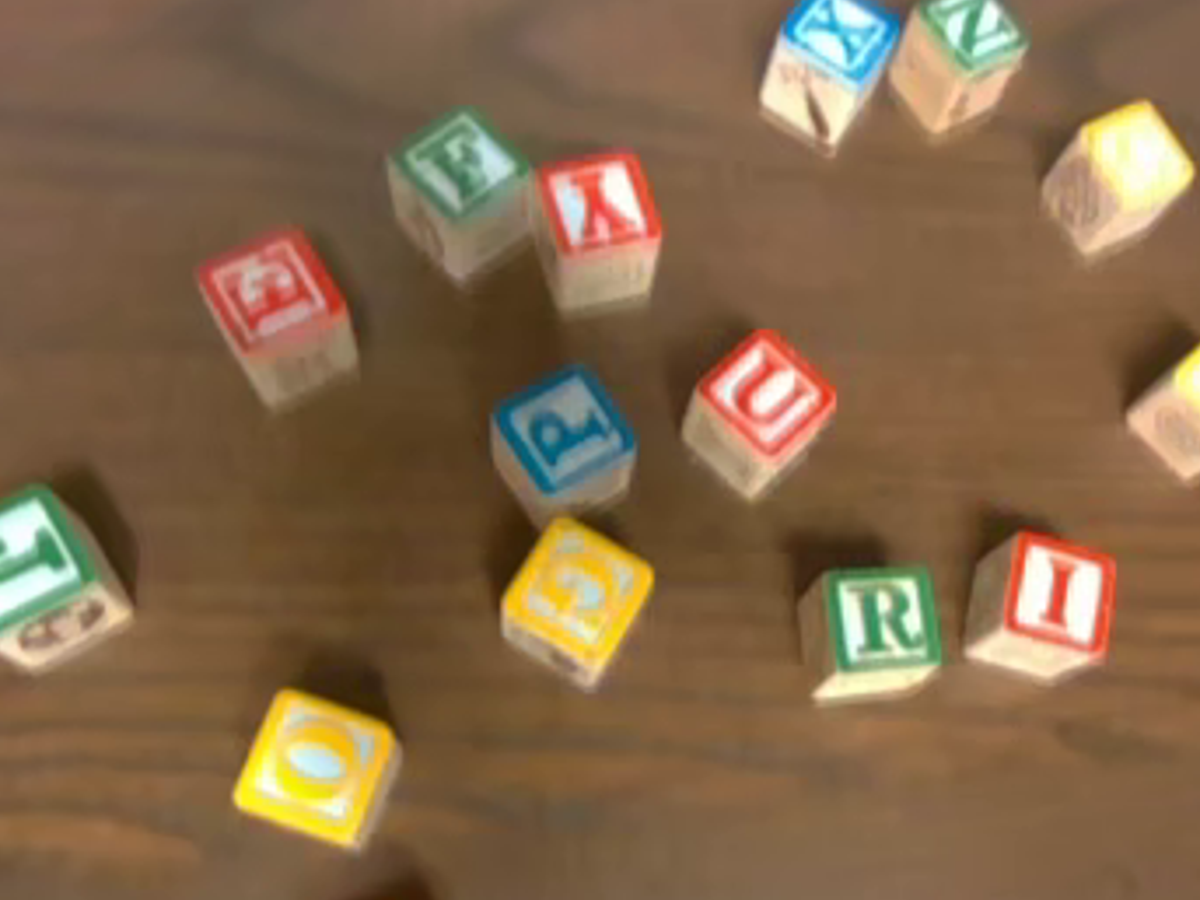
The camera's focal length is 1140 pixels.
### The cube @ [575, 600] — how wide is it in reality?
3.0 cm

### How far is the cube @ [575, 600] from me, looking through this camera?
29.1 cm

